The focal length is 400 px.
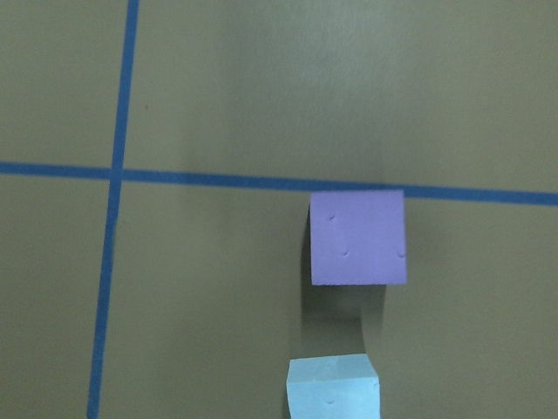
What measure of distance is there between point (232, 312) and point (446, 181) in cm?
23.7

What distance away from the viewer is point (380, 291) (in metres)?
0.38

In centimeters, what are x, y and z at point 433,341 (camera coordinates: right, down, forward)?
(14.2, 12.2, 36.8)

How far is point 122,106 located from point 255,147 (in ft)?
0.47

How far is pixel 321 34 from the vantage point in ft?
1.29

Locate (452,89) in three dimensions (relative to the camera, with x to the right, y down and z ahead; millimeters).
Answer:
(164, -112, 378)

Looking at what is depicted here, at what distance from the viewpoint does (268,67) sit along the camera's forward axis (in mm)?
396

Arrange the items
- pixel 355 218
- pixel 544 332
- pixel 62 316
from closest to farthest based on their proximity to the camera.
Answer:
pixel 355 218 < pixel 544 332 < pixel 62 316

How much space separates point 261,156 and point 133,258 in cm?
15.9

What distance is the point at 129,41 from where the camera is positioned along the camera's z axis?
1.350 ft

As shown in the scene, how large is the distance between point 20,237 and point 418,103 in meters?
0.42

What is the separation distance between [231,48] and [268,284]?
0.23 metres

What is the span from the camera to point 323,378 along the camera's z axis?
307 millimetres

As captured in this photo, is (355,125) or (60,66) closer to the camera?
(355,125)

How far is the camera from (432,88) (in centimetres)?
38.0

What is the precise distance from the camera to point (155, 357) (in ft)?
1.28

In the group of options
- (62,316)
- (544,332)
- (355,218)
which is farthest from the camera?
(62,316)

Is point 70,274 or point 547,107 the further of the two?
point 70,274

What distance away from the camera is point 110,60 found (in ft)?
1.35

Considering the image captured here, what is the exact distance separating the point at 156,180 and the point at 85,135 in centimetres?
8.9

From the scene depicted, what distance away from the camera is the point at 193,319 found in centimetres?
38.8

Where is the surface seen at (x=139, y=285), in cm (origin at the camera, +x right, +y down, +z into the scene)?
(-13.6, 7.6, 39.2)
